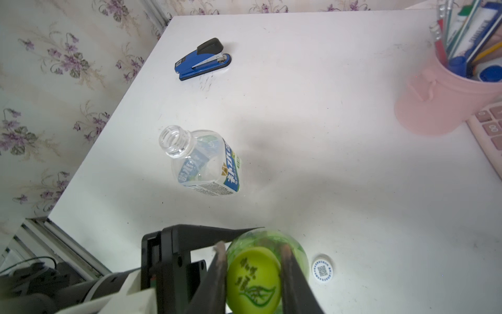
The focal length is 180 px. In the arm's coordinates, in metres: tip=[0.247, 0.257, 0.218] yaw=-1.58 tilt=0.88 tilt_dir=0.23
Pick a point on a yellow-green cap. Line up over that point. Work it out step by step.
Yellow-green cap: at (254, 280)
Spot straight below the gripper: (254, 256)
Gap right in the picture ~ 0.003 m
Gap up in the picture ~ -0.008 m
Picture right, in the arm's axes = (cos(yaw), sin(yaw)) = (cos(-1.58), sin(-1.58)) = (-0.009, -1.000)
Picture up, in the arm's axes = (-sin(yaw), cos(yaw)) = (1.000, -0.009)
Move = gap right * picture right + gap up * picture up = 0.003 * (-0.009, -1.000) + (-0.008) * (1.000, -0.009) = (-0.008, -0.003) m
Goal = tip + move = (0.247, 0.257) + (-0.008, -0.003) = (0.239, 0.254) m
Distance to move = sqrt((-0.008)**2 + (-0.003)**2) = 0.009 m
Already lined up (within 0.02 m)? 0.009 < 0.02, so yes
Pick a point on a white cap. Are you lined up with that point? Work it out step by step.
White cap: at (322, 271)
Spot straight below the gripper: (254, 256)
Gap right in the picture ~ 0.046 m
Gap up in the picture ~ -0.038 m
Picture right, in the arm's axes = (cos(yaw), sin(yaw)) = (cos(-1.58), sin(-1.58)) = (-0.009, -1.000)
Picture up, in the arm's axes = (-sin(yaw), cos(yaw)) = (1.000, -0.009)
Move = gap right * picture right + gap up * picture up = 0.046 * (-0.009, -1.000) + (-0.038) * (1.000, -0.009) = (-0.038, -0.046) m
Goal = tip + move = (0.247, 0.257) + (-0.038, -0.046) = (0.209, 0.211) m
Distance to move = sqrt((-0.038)**2 + (-0.046)**2) = 0.060 m
Lined up (within 0.02 m)? 0.060 >= 0.02, so no
